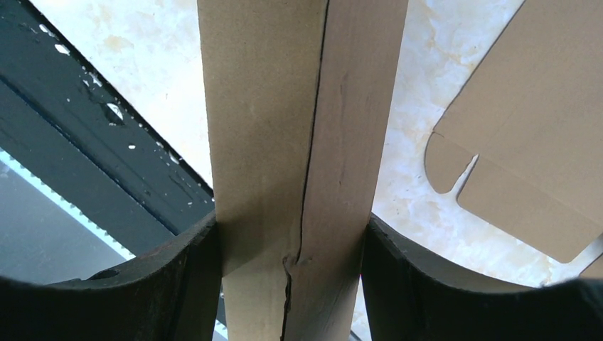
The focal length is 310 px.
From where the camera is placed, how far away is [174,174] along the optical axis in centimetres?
30.7

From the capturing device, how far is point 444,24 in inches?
10.49

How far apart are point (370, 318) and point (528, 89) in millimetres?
290

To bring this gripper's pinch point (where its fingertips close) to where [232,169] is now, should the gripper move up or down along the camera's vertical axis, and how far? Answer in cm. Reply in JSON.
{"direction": "up", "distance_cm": 2.2}

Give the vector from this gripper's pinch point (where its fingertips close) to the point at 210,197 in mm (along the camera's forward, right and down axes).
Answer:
(170, -91, 5)

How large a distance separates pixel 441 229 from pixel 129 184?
1.126 ft

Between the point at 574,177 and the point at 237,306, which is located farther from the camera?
the point at 574,177

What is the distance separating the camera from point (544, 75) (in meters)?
0.287

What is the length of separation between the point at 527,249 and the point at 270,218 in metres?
0.406

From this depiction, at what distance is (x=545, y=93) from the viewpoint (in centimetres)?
29.3

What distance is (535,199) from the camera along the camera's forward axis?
1.100ft

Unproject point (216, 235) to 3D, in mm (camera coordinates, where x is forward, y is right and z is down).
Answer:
(118, -33, 24)

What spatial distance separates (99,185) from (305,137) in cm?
29.6

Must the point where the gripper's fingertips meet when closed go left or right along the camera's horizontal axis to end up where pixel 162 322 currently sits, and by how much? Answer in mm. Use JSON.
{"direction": "left", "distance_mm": 29}

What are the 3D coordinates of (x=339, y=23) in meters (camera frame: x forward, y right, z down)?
(0.077, 0.009, -0.038)

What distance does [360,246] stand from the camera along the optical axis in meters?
0.124

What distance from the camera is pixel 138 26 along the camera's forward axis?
254mm

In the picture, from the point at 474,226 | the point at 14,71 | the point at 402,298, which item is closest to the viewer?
the point at 402,298

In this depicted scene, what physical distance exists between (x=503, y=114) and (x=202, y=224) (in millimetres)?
310

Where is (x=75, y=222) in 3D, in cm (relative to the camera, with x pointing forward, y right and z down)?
(31.7, -23.7, 5.2)

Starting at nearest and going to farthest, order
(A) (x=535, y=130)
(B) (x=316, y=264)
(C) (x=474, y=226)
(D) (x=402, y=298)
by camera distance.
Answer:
(D) (x=402, y=298) → (B) (x=316, y=264) → (A) (x=535, y=130) → (C) (x=474, y=226)

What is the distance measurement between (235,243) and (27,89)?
11.04 inches

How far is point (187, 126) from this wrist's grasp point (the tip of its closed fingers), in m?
0.187

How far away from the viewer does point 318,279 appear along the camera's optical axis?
111 mm

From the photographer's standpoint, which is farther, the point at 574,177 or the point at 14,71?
the point at 574,177

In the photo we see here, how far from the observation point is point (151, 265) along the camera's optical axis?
0.261 feet

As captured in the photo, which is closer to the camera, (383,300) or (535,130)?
(383,300)
